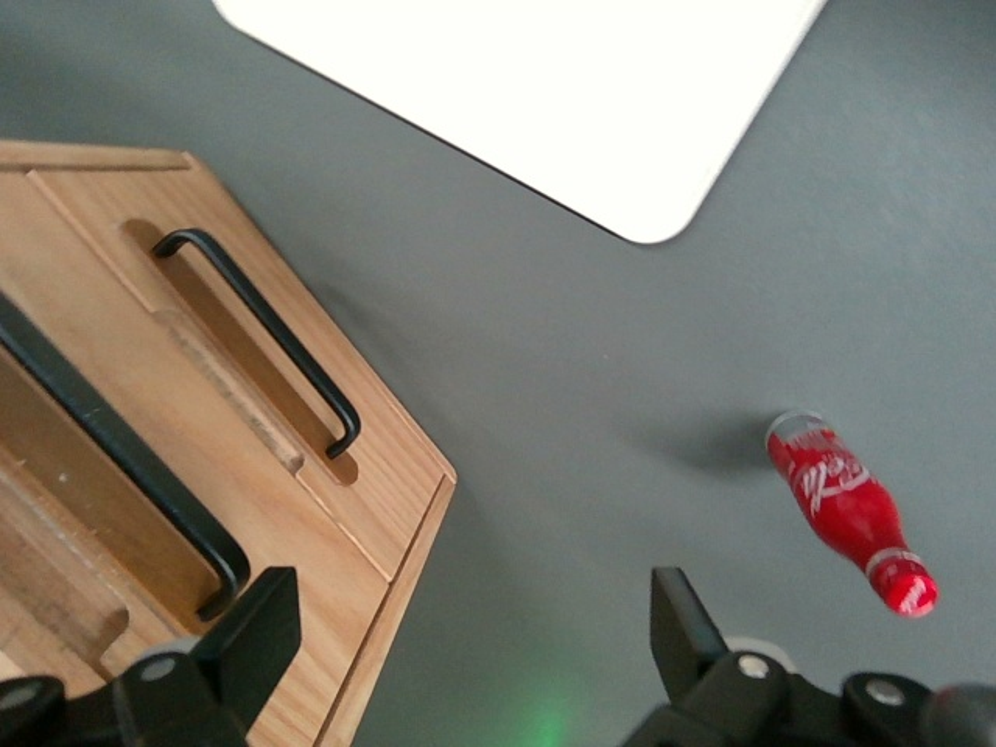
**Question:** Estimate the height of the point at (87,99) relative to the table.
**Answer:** Around 0 millimetres.

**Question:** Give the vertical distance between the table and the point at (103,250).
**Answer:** Around 167 millimetres.

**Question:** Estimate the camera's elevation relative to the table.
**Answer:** Around 472 millimetres.

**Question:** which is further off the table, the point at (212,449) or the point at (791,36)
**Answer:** The point at (212,449).

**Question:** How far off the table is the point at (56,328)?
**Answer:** Around 230 millimetres.

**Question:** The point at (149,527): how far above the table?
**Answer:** Around 279 millimetres.

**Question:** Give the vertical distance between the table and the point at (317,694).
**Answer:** Around 269 millimetres.

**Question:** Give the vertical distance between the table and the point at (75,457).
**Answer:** Around 280 millimetres.

